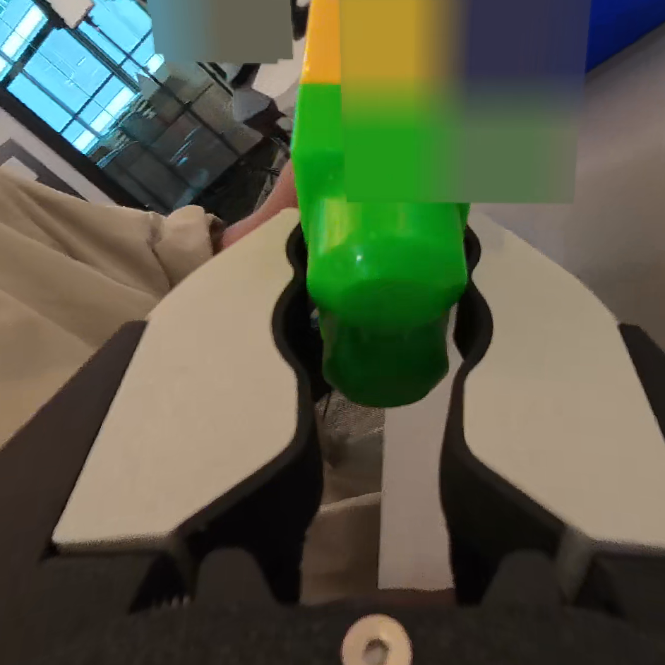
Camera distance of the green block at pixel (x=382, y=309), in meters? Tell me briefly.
About 0.097m from the camera.

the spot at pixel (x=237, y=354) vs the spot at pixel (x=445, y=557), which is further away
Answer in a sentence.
The spot at pixel (x=445, y=557) is the farther one.

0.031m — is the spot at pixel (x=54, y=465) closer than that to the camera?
nope

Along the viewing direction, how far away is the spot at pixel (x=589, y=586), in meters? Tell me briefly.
Around 0.065m.

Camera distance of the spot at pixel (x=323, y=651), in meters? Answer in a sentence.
The spot at pixel (x=323, y=651) sits about 0.054m away.

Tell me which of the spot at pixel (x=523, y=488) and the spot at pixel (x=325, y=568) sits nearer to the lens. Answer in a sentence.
The spot at pixel (x=523, y=488) is nearer.

